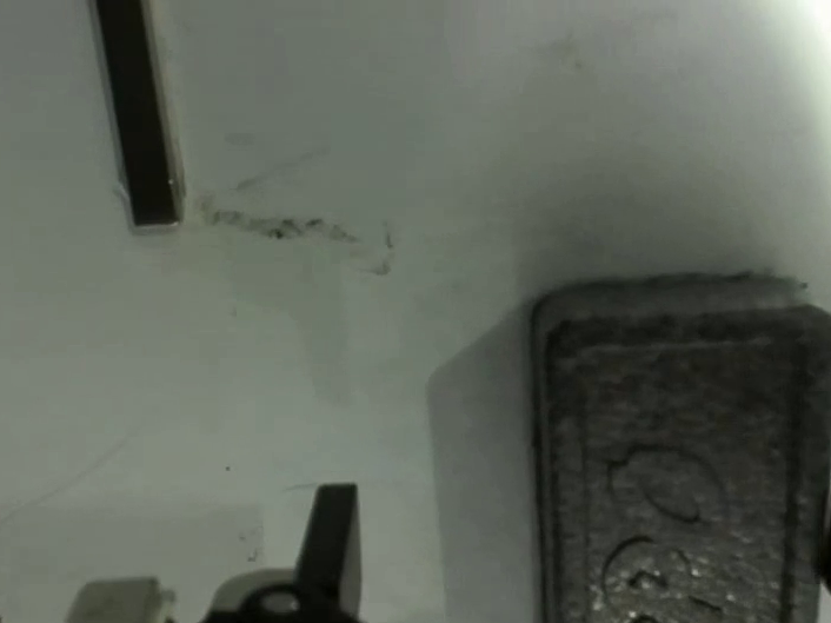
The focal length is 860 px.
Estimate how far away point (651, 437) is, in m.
0.157
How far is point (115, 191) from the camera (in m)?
0.184
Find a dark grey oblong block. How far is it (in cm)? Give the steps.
Pixel: (686, 363)
Edge pixels: (538, 496), (827, 486)
Apparent span = sqrt((827 - 538)**2 + (496 - 486)**2) = 289 px
Actual span ~ 5.2 cm
Distance = focal length * actual span / apparent span = 860 * 5.2 / 289 = 15.5 cm
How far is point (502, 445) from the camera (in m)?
0.190
